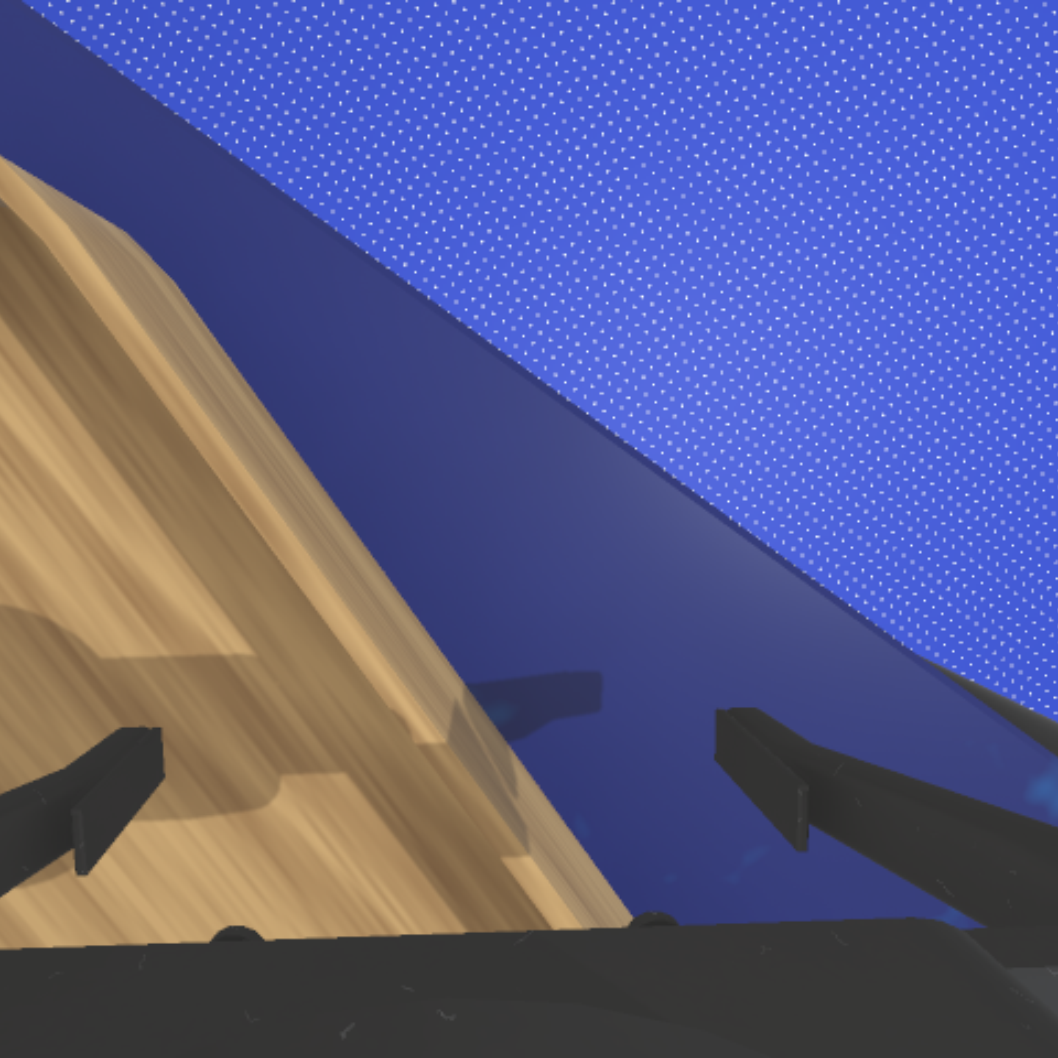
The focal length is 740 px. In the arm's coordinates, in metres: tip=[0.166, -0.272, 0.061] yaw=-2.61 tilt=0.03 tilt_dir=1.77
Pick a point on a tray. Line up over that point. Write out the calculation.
Tray: pixel (71, 576)
Spot straight below the gripper: (439, 681)
Gap right in the picture ≈ -0.078 m
Gap up in the picture ≈ 0.026 m
Picture right, in the arm's axes = (cos(yaw), sin(yaw)) = (cos(-2.61), sin(-2.61)) = (-0.862, -0.507)
Picture up, in the arm's axes = (-sin(yaw), cos(yaw)) = (0.507, -0.862)
Move = gap right × picture right + gap up × picture up = -0.078 × (-0.862, -0.507) + 0.026 × (0.507, -0.862) = (0.080, 0.017) m
New position = tip + move = (0.166, -0.272) + (0.080, 0.017) = (0.246, -0.255) m
Length of the move = √(0.080² + 0.017²) = 0.082 m
Already lined up (within 0.02 m)? 0.082 ≥ 0.02, so no
